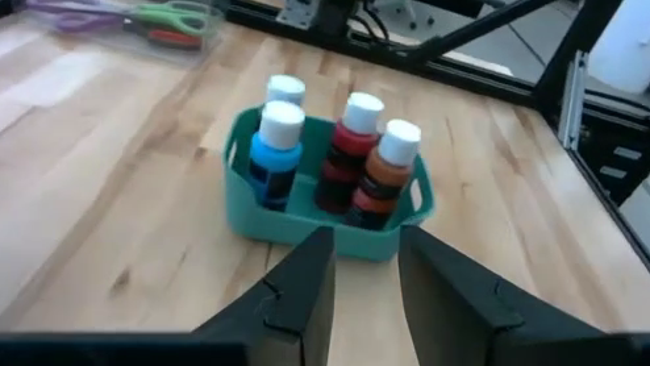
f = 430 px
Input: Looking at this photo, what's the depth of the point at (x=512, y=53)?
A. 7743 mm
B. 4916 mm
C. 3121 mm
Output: C
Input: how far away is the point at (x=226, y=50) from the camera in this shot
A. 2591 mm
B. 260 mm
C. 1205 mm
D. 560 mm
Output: D
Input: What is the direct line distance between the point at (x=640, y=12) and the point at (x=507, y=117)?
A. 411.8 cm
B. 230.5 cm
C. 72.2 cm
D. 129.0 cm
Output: A
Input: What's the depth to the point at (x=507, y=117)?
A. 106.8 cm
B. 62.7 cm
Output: B
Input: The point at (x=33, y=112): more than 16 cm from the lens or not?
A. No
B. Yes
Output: B
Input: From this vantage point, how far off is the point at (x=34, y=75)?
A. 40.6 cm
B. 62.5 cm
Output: A
